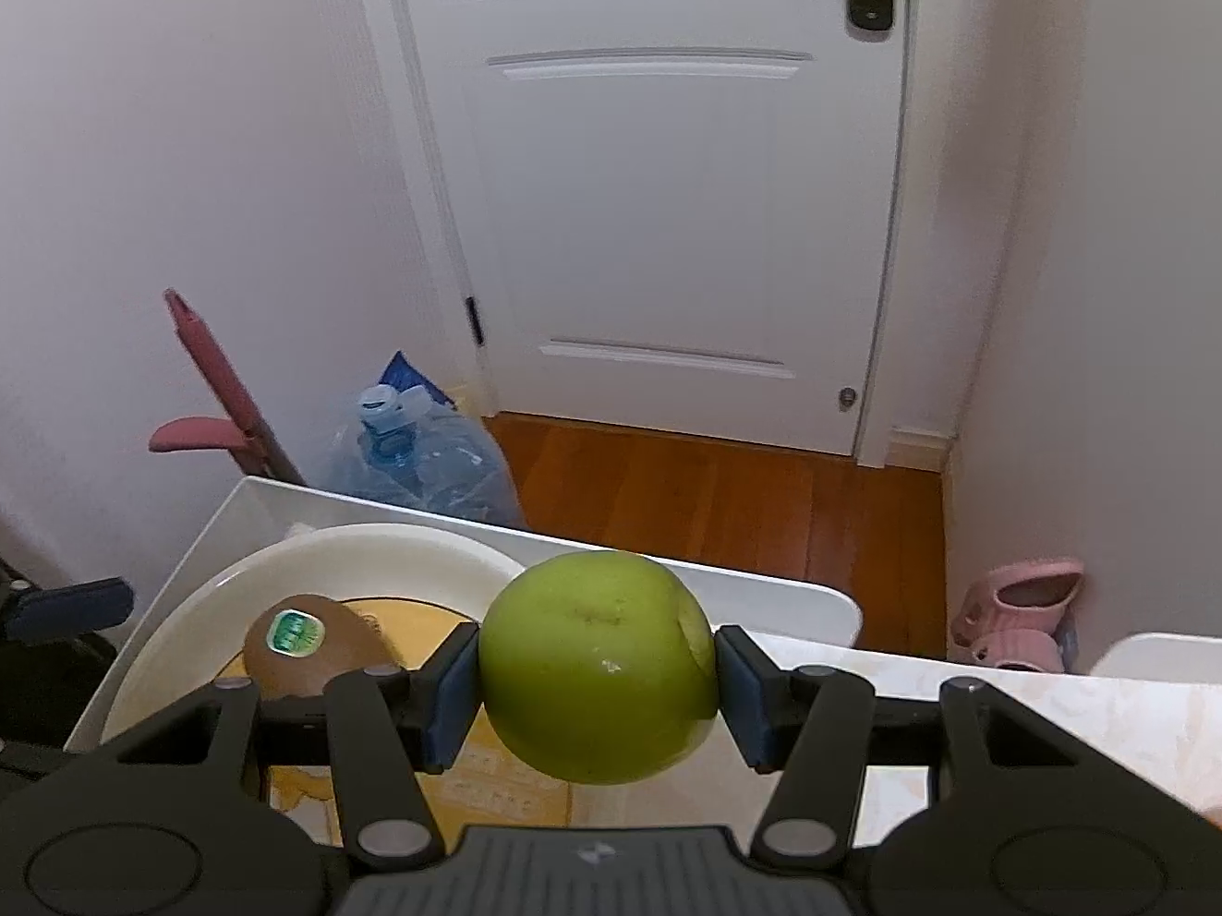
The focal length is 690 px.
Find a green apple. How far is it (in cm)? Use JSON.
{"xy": [597, 666], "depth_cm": 11.2}
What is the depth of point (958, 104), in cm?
76.2
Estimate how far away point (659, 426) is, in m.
1.415
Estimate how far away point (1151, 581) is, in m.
0.408
